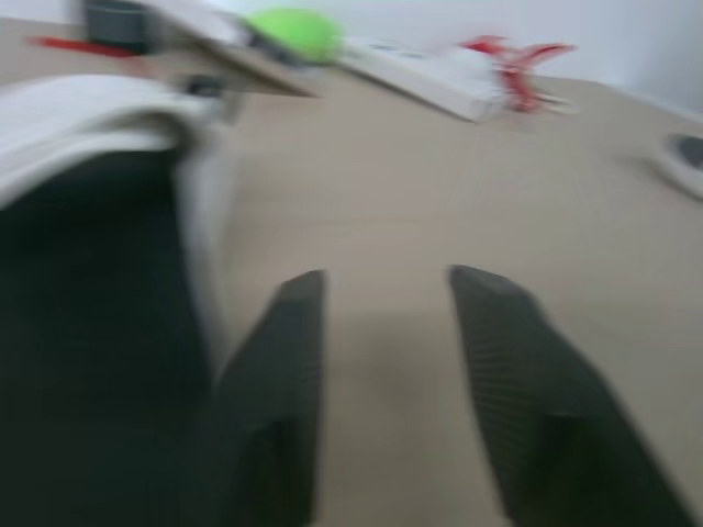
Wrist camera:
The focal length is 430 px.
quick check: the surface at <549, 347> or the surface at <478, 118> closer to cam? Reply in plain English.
The closer one is the surface at <549, 347>.
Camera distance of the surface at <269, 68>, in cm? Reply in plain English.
About 36 centimeters from the camera.
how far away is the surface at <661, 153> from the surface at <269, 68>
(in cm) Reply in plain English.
Around 35 centimeters, point to point.
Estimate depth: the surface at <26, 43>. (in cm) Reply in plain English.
That's 38 centimeters.
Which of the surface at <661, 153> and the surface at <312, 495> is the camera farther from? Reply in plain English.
The surface at <661, 153> is deeper.
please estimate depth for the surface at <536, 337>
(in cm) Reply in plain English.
The camera is 7 centimeters from the surface at <536, 337>.
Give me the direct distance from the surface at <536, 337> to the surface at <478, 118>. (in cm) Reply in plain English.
Roughly 41 centimeters in a straight line.
